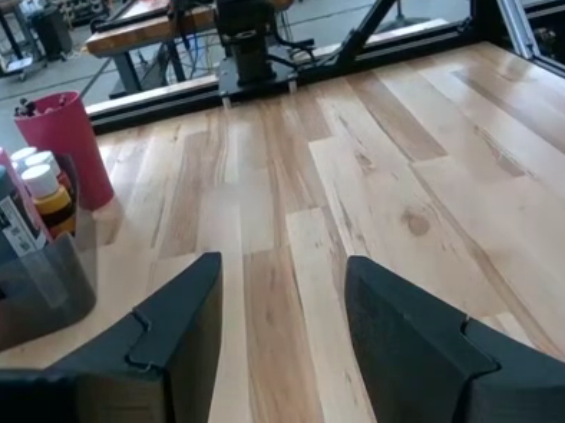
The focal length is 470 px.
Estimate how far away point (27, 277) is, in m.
0.357
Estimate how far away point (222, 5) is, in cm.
67.2
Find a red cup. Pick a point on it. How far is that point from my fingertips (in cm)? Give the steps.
Where the fingertips would meet: at (285, 285), depth ≈ 11.0 cm
Red cup: at (56, 132), depth ≈ 49.9 cm
Forward = object depth − fingertip depth = 49.9 − 11.0 = 38.9 cm
Right of the fingertips ≈ -21.0 cm
Down from the fingertips ≈ -9.6 cm
Total distance = √(forward² + right² + down²) = √(38.9² + (-21.0)² + (-9.6)²) = 45.2 cm
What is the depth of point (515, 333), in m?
0.288
